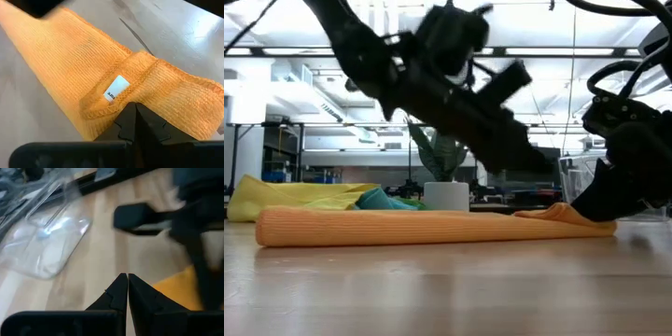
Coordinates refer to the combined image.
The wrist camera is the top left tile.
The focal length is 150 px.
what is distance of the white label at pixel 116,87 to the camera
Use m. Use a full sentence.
Looking through the camera, the white label at pixel 116,87 is about 0.119 m away.

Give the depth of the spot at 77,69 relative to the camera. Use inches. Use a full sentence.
The camera sees the spot at 77,69 at a depth of 5.4 in.

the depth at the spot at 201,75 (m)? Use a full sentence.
The spot at 201,75 lies at roughly 0.120 m from the camera.

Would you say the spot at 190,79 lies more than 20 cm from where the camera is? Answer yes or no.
No.

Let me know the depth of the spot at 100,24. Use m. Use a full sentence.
The estimated depth of the spot at 100,24 from the camera is 0.183 m.

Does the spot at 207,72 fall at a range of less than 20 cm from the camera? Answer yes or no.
Yes.

